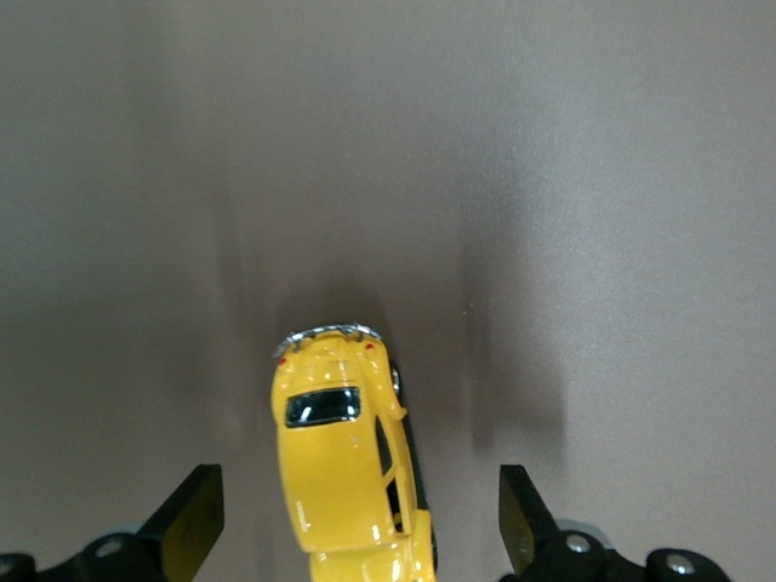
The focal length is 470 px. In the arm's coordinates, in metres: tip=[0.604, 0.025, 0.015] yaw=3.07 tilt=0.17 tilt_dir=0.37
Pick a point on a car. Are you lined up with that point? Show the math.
Car: pixel (348, 467)
Where the gripper would land: (362, 473)
Gap right in the image ≈ 0.002 m
Gap up in the image ≈ 0.016 m
Image right, in the arm's axes = (cos(yaw), sin(yaw)) = (cos(3.07), sin(3.07)) = (-0.997, 0.072)
Image up, in the arm's axes = (-sin(yaw), cos(yaw)) = (-0.072, -0.997)
Move = gap right × image right + gap up × image up = 0.002 × (-0.997, 0.072) + 0.016 × (-0.072, -0.997) = (-0.003, -0.016) m
Target = tip + move = (0.604, 0.025) + (-0.003, -0.016) = (0.601, 0.009) m
Length of the move = √((-0.003)² + (-0.016)²) = 0.016 m
Lined up (within 0.02 m)? 0.016 < 0.02, so yes
